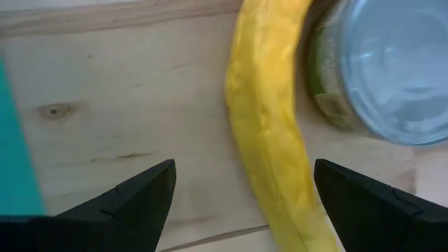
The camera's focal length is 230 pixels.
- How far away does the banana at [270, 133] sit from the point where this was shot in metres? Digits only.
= 0.091
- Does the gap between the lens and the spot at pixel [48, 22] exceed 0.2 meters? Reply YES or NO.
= NO
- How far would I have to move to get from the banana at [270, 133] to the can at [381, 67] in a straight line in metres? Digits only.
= 0.060
